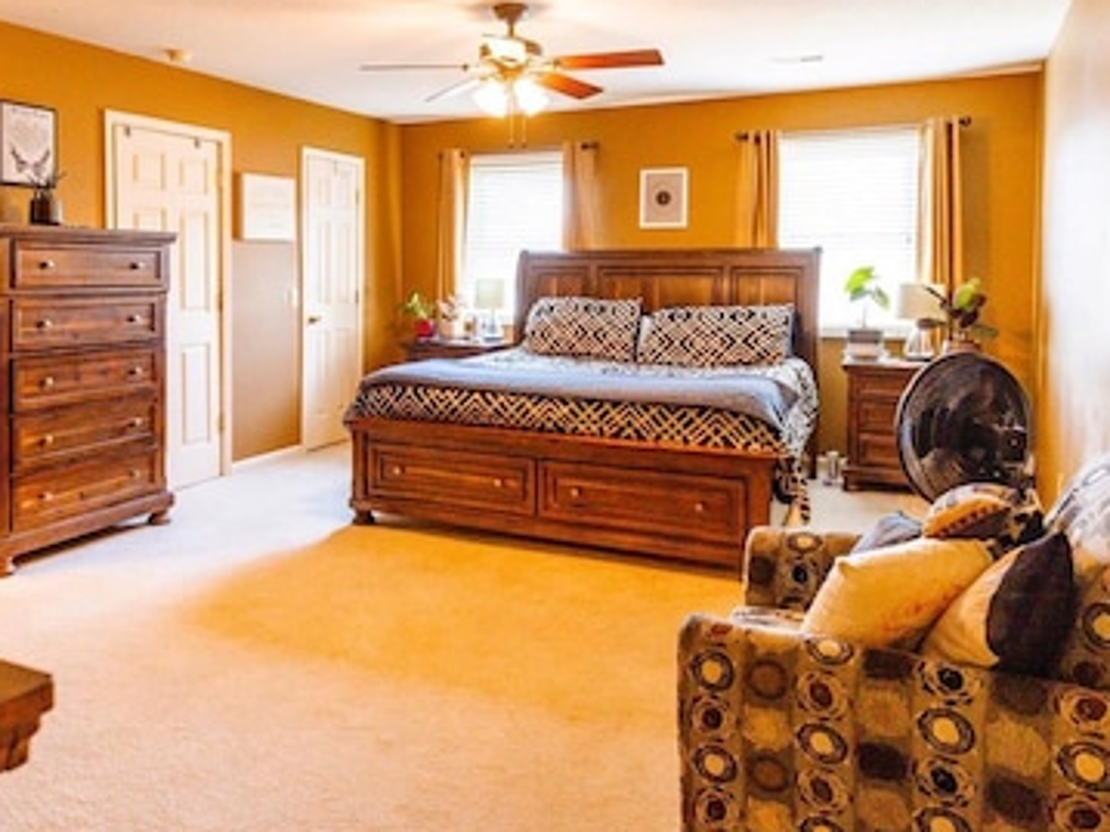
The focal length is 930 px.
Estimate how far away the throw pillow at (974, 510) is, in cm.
192.3
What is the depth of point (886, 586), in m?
1.670
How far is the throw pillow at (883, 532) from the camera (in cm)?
227.0
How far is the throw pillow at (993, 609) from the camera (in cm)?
150.4
